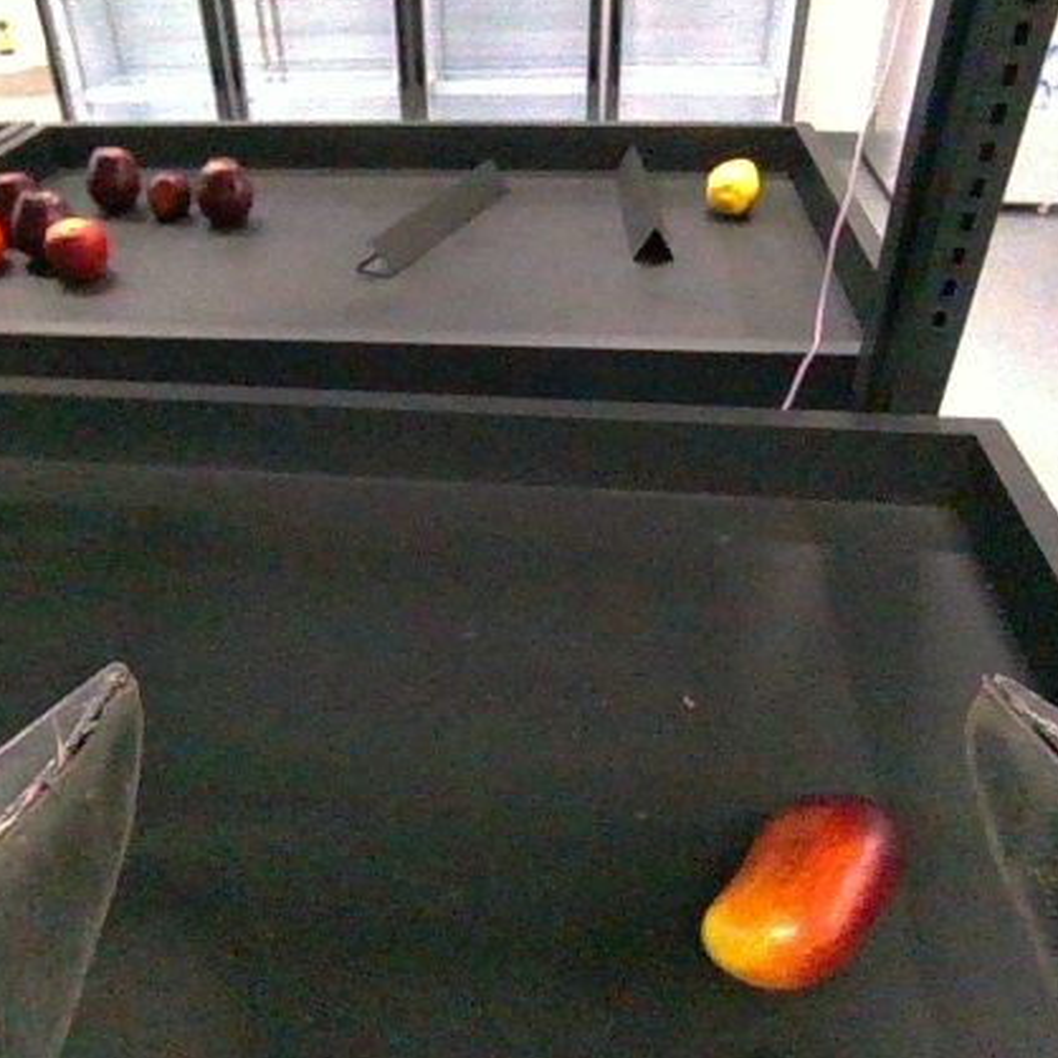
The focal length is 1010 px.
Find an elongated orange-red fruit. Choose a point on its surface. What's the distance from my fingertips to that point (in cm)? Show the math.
Where the fingertips would meet: at (550, 709), depth ≈ 10.0 cm
Elongated orange-red fruit: at (801, 894), depth ≈ 45.9 cm
Forward = object depth − fingertip depth = 45.9 − 10.0 = 35.9 cm
Right of the fingertips ≈ 14.3 cm
Down from the fingertips ≈ 16.6 cm
Total distance = √(forward² + right² + down²) = √(35.9² + 14.3² + 16.6²) = 42.1 cm
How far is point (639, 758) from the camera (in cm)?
59.6
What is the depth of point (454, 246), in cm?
126.6
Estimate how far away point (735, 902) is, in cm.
46.8
